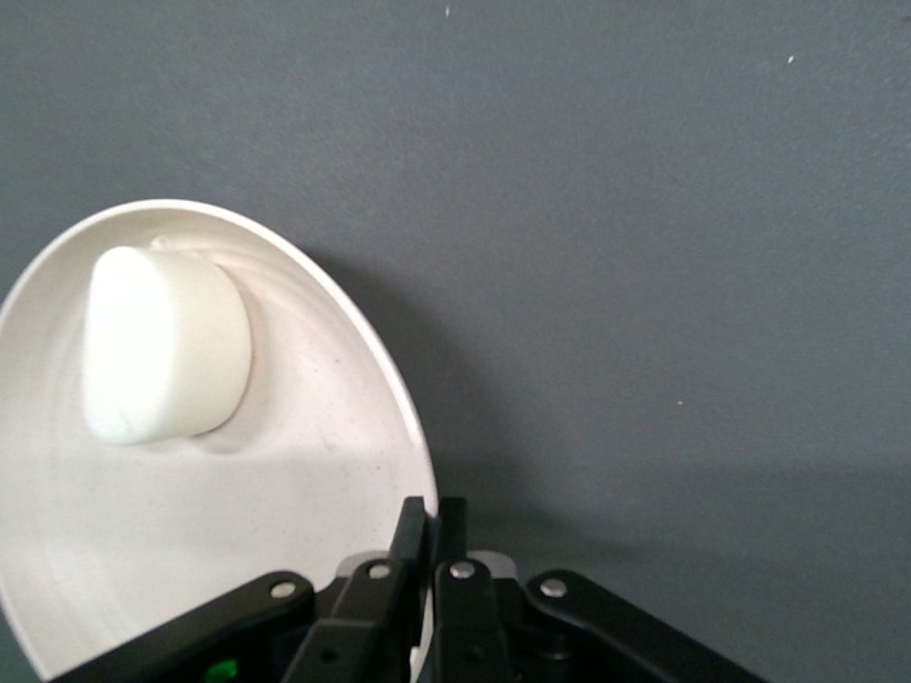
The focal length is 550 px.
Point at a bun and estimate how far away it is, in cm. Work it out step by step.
Location: (164, 346)
Endpoints: (167, 252), (167, 438)
Size in the image = 438 - 252 = 186 px
Real size: about 5.4 cm
Depth = focal length * real size / size in the image = 550 * 5.4 / 186 = 16.0 cm
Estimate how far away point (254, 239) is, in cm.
16.3
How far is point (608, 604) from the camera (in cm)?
10.6
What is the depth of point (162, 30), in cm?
20.4
